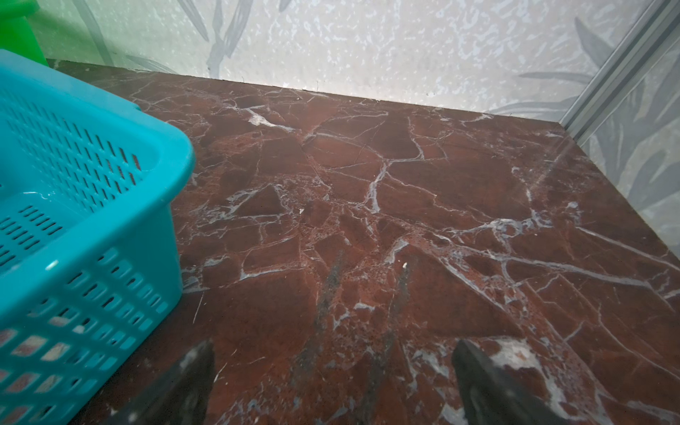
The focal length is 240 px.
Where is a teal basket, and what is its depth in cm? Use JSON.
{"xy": [97, 164], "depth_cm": 14.7}
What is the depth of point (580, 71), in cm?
34.7
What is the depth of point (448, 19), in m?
0.332
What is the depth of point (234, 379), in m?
0.141
